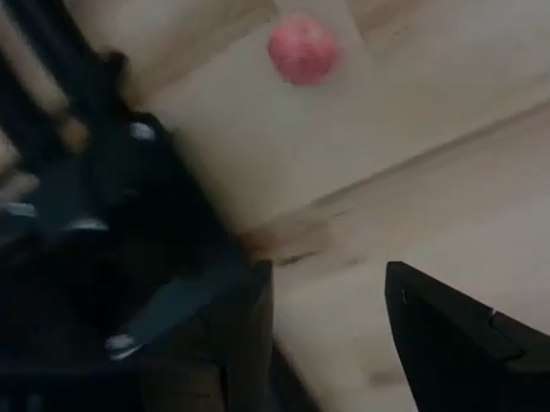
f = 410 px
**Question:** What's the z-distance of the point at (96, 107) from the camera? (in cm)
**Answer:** 22.7 centimetres

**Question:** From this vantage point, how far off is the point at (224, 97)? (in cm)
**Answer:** 22.0 centimetres

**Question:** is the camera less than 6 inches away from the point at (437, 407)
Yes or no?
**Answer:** yes

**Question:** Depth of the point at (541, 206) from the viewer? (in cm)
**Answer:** 19.7 centimetres

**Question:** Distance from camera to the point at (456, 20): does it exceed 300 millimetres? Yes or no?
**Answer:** no

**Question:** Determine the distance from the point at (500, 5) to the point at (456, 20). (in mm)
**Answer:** 18 millimetres

